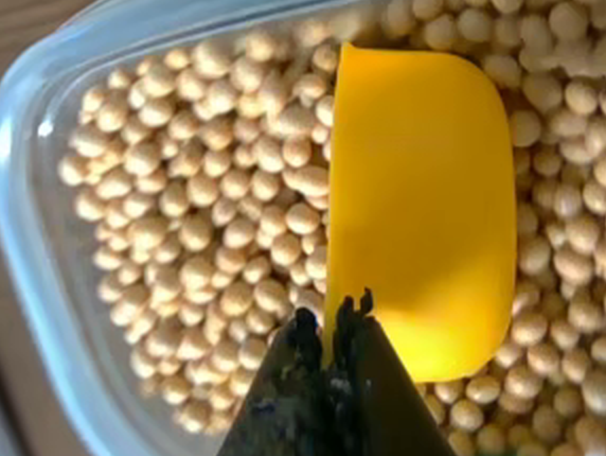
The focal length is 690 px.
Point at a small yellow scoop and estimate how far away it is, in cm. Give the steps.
Pixel: (424, 202)
Endpoints: (331, 210), (513, 218)
Size in the image = sqrt((513 - 331)**2 + (218 - 210)**2) = 182 px
Physical size ~ 3.0 cm
Distance = focal length * physical size / size in the image = 690 * 3.0 / 182 = 11.4 cm
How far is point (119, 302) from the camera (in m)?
0.164
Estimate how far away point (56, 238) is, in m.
0.160
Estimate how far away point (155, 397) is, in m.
0.167
